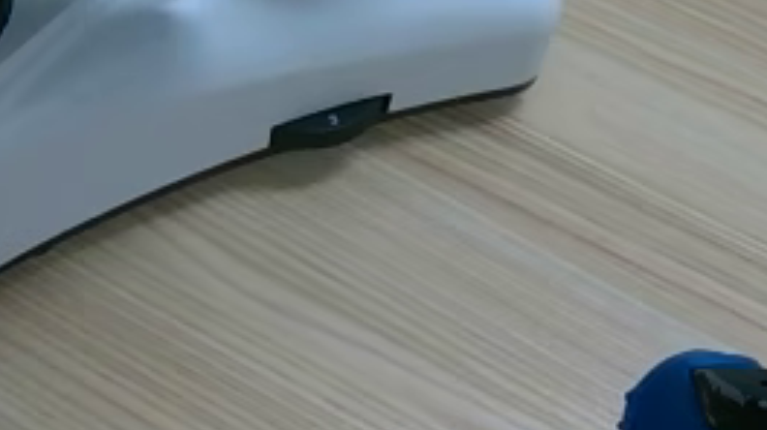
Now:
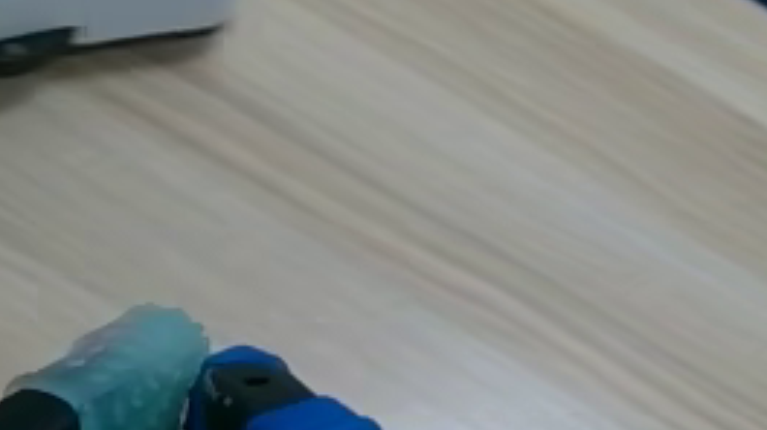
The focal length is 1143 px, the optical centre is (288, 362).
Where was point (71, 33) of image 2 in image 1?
[386, 100]
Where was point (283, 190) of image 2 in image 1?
[603, 247]
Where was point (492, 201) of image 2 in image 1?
out of view
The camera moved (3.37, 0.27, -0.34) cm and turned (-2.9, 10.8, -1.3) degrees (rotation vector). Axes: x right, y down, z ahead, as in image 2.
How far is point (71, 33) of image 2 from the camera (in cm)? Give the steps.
In image 1: (386, 100)
Lens distortion: small
Without the rotation = (386, 100) rotated by (2.9, -10.8, 1.3) degrees = (176, 38)
Parallax in x = 176 - 71 = 105 px
Pixels from centre = 176 - 288 = -112 px
Depth = (focal length · move right - pixels from centre · move ahead) / parallax = (1143 · 3.37 - (-112) · (-0.34)) / 105 = (3851.91 - 38.08) / 105 = 3813.83 / 105 = 36.3 cm
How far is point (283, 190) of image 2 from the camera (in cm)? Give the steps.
In image 1: (603, 247)
Lens distortion: small
Without the rotation = (603, 247) rotated by (2.9, -10.8, 1.3) degrees = (384, 197)
Parallax in x = 384 - 283 = 101 px
Pixels from centre = 384 - 288 = 96 px
Depth = (focal length · move right - pixels from centre · move ahead) / parallax = (1143 · 3.37 - 96 · (-0.34)) / 101 = (3851.91 - (-32.64)) / 101 = 3884.55 / 101 = 38.5 cm
